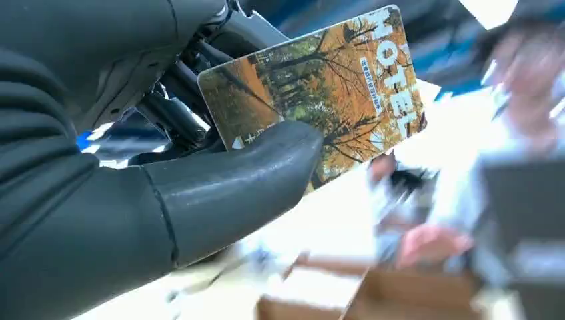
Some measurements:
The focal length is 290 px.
Work out how far the spot at pixel (412, 284) is from the camera's viewpoint. Report lengths in metres. Just the number. 0.289
Can you tell how far the spot at pixel (522, 248) is from the camera? Report lengths in metres. Just the number. 0.295
depth of the spot at pixel (396, 301)
Report lengths in metres. Just the number. 0.294
How far from the camera would you say the spot at pixel (377, 269) is? Report lengths in metres. Just the number. 0.304
is the camera less than 0.12 m away from the spot at pixel (552, 183) No.
Tell me the distance from the viewpoint to the spot at pixel (520, 299). Report lengths in metres. Just the number. 0.307
